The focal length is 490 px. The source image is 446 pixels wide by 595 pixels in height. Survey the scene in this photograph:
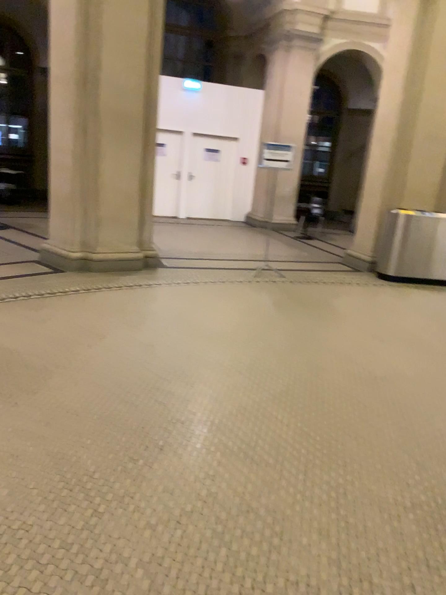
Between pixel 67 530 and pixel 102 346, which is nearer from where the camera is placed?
pixel 67 530

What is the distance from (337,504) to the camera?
2275 millimetres

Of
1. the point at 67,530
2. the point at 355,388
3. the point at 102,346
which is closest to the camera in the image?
the point at 67,530

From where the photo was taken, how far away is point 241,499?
224 centimetres

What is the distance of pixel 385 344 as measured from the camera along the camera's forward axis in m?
4.53

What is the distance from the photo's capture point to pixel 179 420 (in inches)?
112

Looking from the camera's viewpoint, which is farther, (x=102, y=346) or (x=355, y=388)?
(x=102, y=346)

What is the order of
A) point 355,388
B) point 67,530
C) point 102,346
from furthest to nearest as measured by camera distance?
point 102,346 > point 355,388 > point 67,530

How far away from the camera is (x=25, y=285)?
16.0 ft

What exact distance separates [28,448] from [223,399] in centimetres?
120

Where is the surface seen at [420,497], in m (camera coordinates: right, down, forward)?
(0.97, 1.01, 2.40)

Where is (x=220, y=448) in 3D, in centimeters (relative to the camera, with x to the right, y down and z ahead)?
(-1, 84, 262)

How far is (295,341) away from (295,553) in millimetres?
2481

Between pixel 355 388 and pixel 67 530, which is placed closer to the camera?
pixel 67 530

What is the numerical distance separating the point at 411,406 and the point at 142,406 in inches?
71.5

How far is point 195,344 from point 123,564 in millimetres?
2276

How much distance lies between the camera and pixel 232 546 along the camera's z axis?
6.45 ft

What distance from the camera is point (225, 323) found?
461cm

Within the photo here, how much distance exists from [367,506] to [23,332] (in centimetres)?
285

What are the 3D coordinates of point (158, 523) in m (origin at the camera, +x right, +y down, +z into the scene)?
(-0.27, 0.97, 2.05)

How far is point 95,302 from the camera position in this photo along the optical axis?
4.75 metres

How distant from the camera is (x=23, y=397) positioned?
2.93m

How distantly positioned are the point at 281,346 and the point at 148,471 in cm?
206
